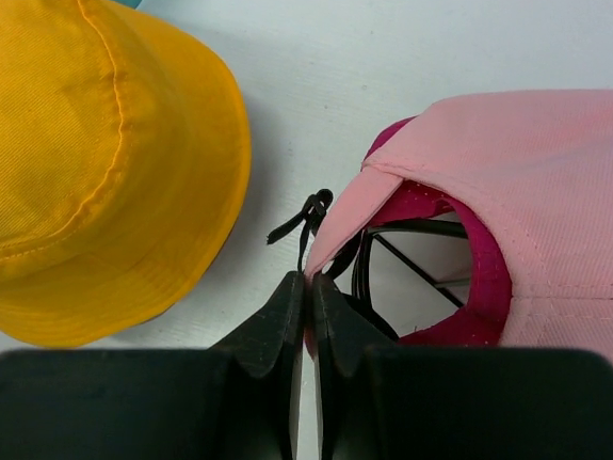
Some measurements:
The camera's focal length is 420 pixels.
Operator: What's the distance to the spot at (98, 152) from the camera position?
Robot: about 171 mm
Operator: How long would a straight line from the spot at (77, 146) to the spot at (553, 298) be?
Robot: about 183 mm
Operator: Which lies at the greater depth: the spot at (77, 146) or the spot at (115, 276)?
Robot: the spot at (115, 276)
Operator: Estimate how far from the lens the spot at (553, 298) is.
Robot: about 134 mm
